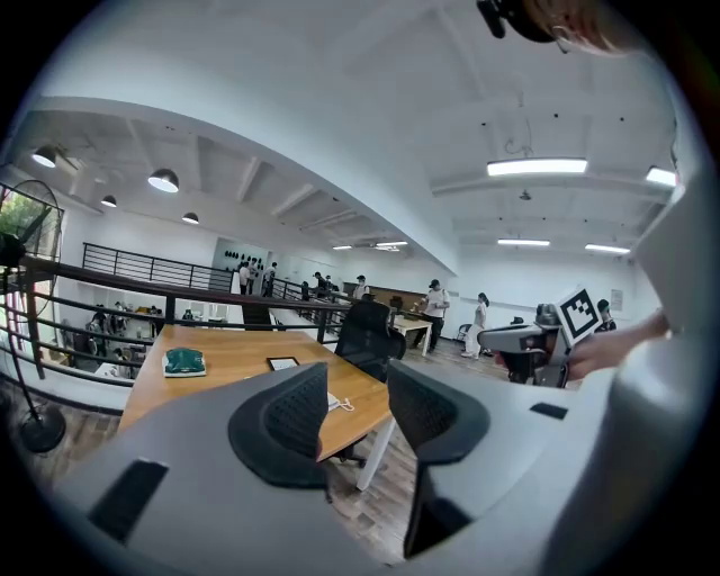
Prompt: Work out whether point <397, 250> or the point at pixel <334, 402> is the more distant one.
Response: Point <397, 250>

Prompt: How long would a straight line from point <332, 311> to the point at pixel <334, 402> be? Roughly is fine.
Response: 1.2 m

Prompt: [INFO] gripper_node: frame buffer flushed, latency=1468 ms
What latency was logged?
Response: 1468 ms

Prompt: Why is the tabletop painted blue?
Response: It isn't blue; it's a wood-brown colour.

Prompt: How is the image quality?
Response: The scene is well lit but has strong fisheye distortion and dark corners.

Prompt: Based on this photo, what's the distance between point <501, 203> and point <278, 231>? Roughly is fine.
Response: 7.1 m

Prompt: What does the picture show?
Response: A fisheye view from a gripper of a white-walled, open room with a wooden table, black railings, office chairs and several people in the background.

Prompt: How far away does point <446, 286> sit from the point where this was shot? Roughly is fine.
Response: 5.2 m

